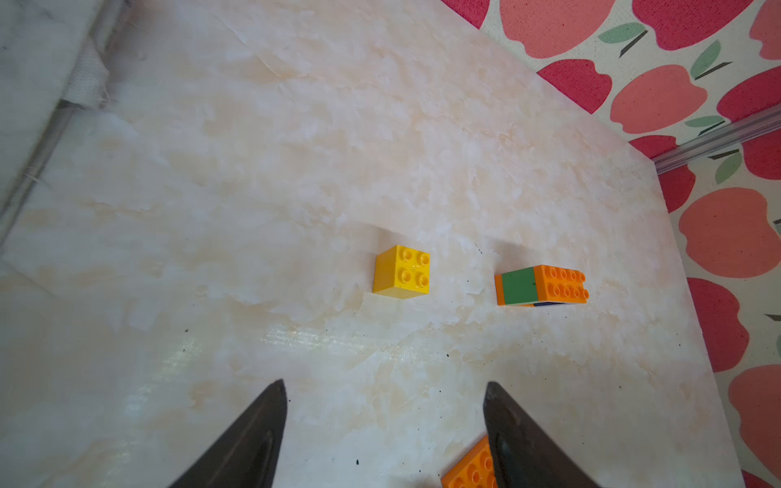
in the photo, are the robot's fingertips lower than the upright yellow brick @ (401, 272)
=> Yes.
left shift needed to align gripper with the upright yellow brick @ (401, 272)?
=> No
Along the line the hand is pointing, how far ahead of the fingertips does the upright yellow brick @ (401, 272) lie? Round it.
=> Roughly 11 centimeters.
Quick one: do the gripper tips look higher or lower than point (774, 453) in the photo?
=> Higher.
